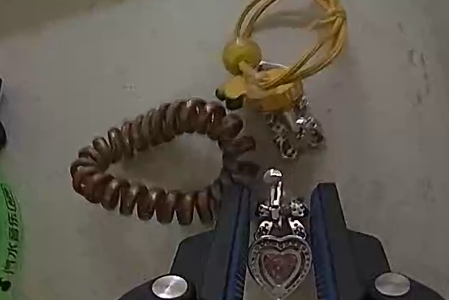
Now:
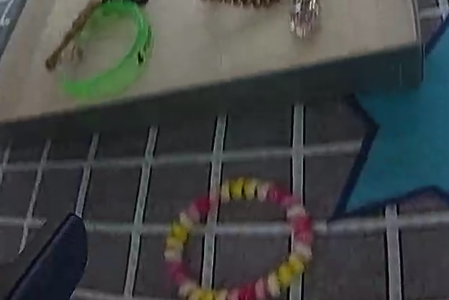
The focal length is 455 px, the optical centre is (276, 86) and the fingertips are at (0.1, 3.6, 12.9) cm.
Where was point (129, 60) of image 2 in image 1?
out of view
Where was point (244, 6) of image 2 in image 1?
[160, 217]
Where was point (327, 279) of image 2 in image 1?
out of view
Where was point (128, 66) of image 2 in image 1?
out of view
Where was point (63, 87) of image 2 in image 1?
out of view
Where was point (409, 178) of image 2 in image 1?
out of view
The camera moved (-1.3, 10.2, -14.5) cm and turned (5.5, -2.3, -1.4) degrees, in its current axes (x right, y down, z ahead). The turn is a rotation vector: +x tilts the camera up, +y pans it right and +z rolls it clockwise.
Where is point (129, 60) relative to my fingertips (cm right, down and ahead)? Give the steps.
In image 1: out of view, so can't triangulate
Depth ≈ 27.3 cm
Right of the camera ≈ -9.1 cm
Down from the camera ≈ -1.6 cm
From the fingertips = (right, down, depth) − fingertips = (-9.1, -1.6, 27.3) − (0.1, 3.6, 12.9) = (-9.2, -5.2, 14.4) cm
Between the fingers? no
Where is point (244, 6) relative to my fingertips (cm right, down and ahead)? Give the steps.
In image 1: (160, 217)
Lens distortion: noticeable, but triangulation still works here
Corrected for the turn = (160, 217) rotated by (-5.5, 2.3, 1.4) degrees = (172, 261)
Disparity in y = 261 − 6 = 255 px
Pixels from centre = 261 − 86 = 175 px
Depth = (focal length × move down − pixels from centre × move ahead) ÷ disparity = (455 × 10.2 − 175 × (-14.5)) ÷ 255 = (4641 − (-2537.5)) ÷ 255 = 7178.5 ÷ 255 = 28.2 cm
Right of the camera = (x − centre x) × depth ÷ focal length = (244 − 276) × 28.2 ÷ 455 = -2.0 cm
Down from the camera = (y − centre y) × depth ÷ focal length = (6 − 86) × 28.2 ÷ 455 = -5.0 cm
From the fingertips = (right, down, depth) − fingertips = (-2.0, -5.0, 28.2) − (0.1, 3.6, 12.9) = (-2.1, -8.6, 15.3) cm
Between the fingers? no
